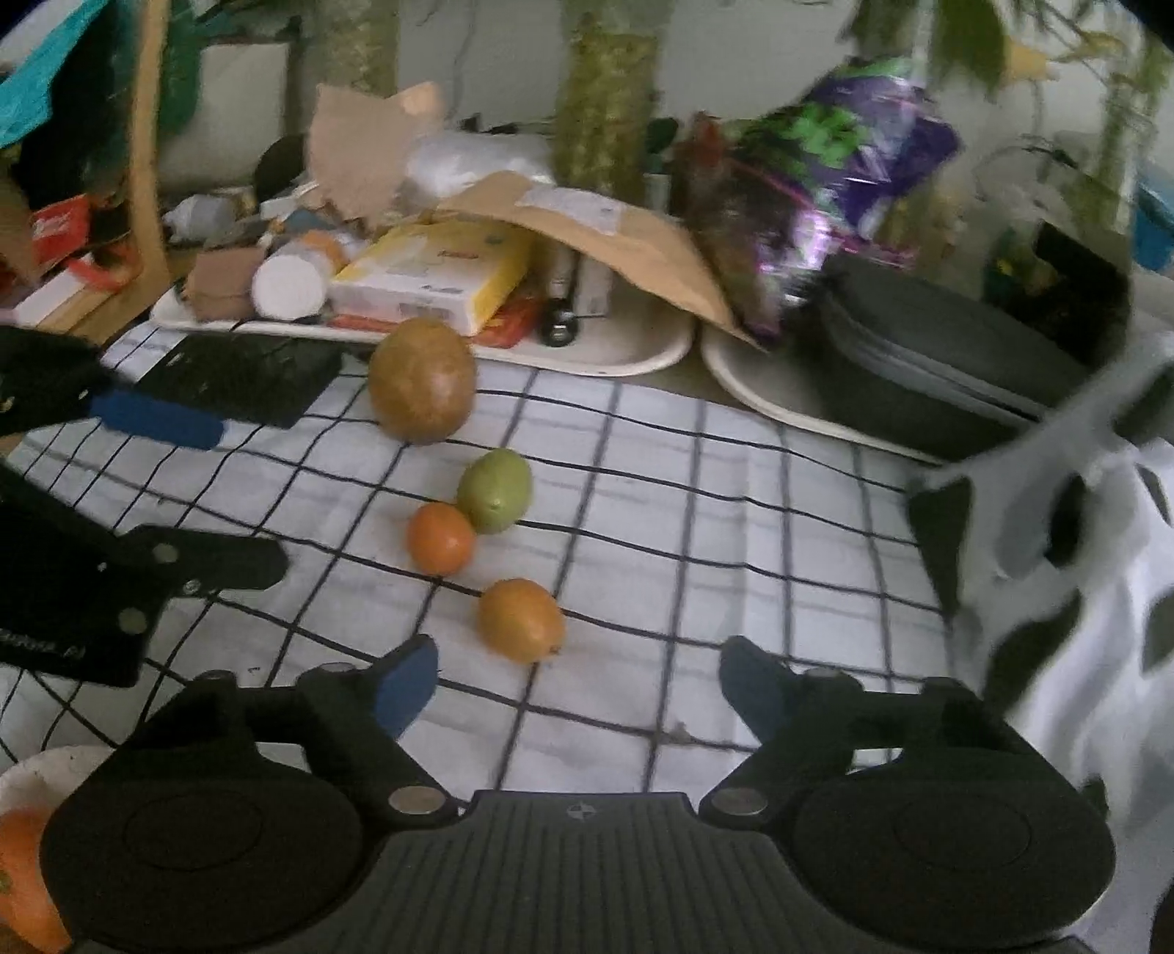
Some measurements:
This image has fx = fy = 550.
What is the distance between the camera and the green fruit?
Around 22 centimeters.

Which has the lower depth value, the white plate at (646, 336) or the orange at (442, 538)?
The orange.

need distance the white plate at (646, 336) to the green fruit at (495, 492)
Around 17 centimeters.

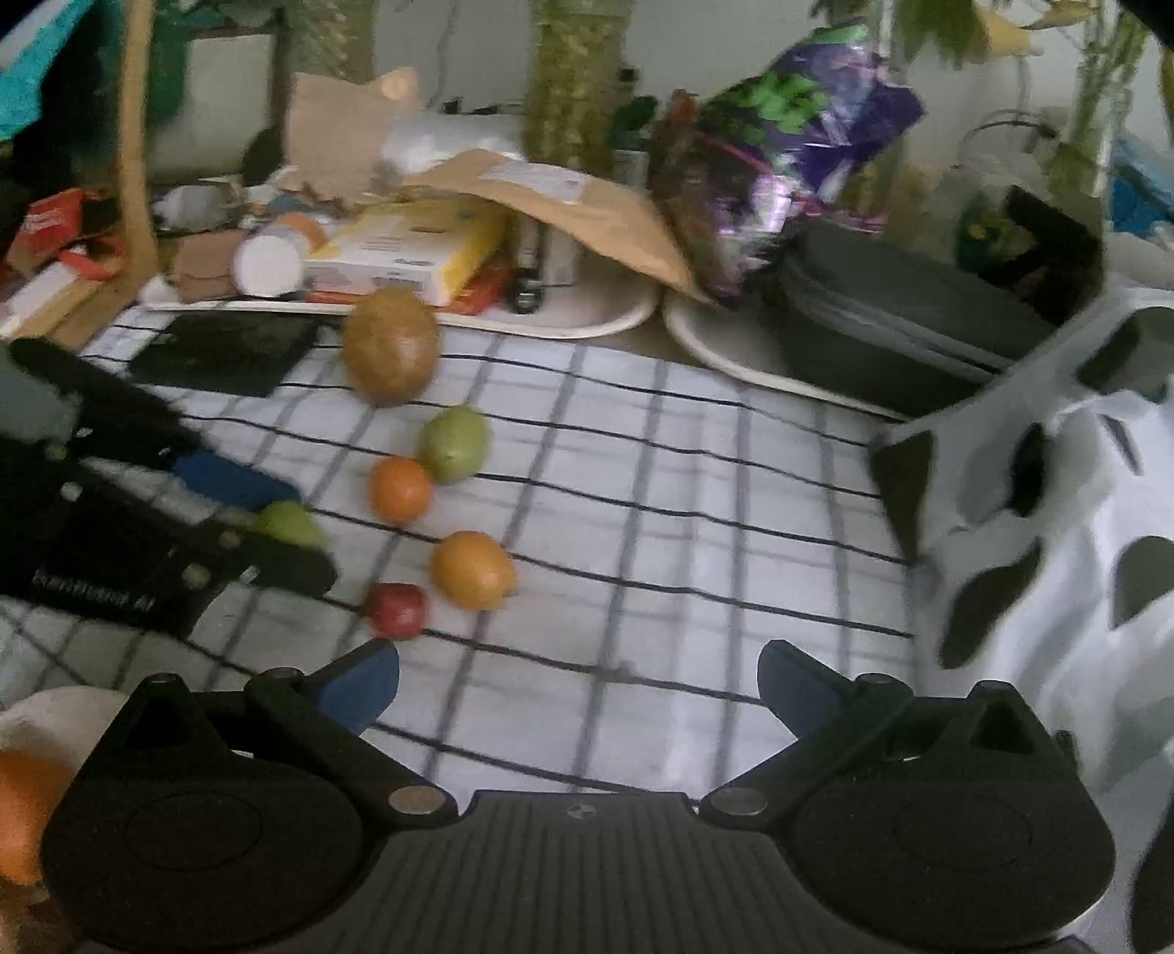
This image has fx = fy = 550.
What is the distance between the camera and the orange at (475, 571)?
Around 19 centimeters.

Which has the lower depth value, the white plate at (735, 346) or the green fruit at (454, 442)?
The green fruit.

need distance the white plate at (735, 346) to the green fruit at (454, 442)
Around 17 centimeters.

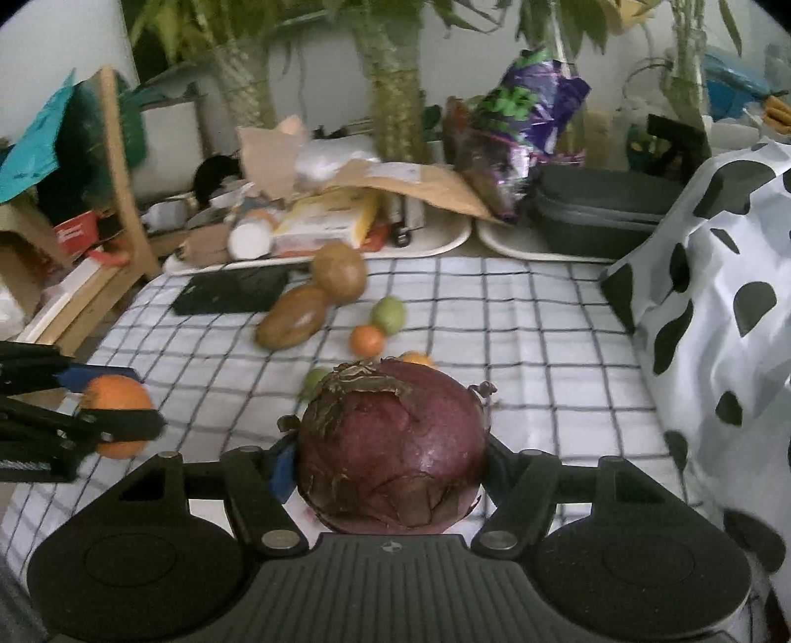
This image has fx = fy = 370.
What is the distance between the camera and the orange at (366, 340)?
Around 29 centimeters.

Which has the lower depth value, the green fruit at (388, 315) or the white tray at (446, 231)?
The green fruit.

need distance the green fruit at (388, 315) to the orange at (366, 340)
Around 3 centimeters.

